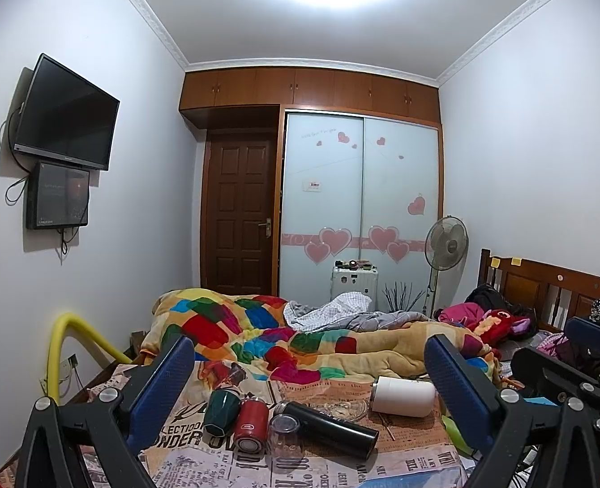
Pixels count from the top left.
* **estimated depth of the point at (118, 295):** 1.5 metres
* **green cup (x, y):** (220, 412)
* **viewer distance to the red cup:** 0.4 metres
* **the black flask camera distance:** 0.4 metres
* **depth to the point at (381, 285):** 2.4 metres
